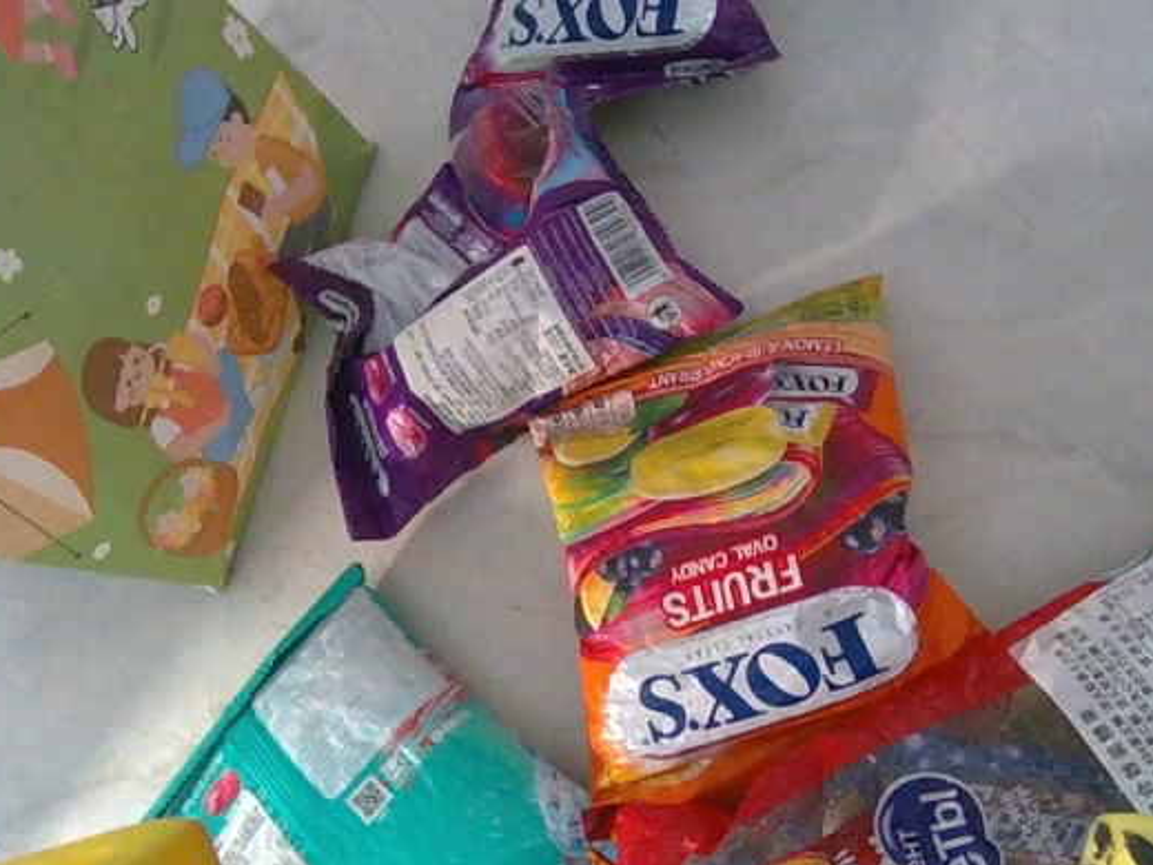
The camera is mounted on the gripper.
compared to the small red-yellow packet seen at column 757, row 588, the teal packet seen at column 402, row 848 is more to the left in this shot.
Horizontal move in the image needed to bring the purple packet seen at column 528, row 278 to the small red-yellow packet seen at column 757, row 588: right.
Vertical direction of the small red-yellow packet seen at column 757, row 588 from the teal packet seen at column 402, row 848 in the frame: up
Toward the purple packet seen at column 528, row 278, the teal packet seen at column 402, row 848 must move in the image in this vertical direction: up.
